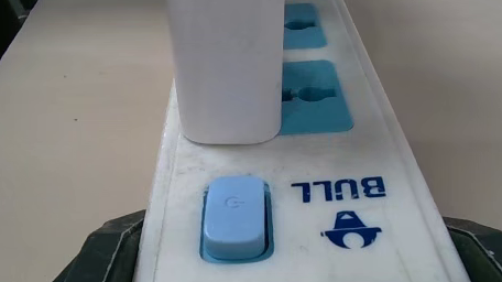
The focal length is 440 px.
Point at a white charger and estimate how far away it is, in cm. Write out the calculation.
Position in the image: (226, 42)
Endpoints: (171, 31), (282, 31)
Size in the image = 282 - 171 = 111 px
True size ~ 2.1 cm
Depth = focal length * true size / size in the image = 440 * 2.1 / 111 = 8.3 cm
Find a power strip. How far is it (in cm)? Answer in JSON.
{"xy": [346, 185], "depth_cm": 8.2}
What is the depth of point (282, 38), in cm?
8.2
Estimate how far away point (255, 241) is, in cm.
7.1
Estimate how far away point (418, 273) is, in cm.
6.8
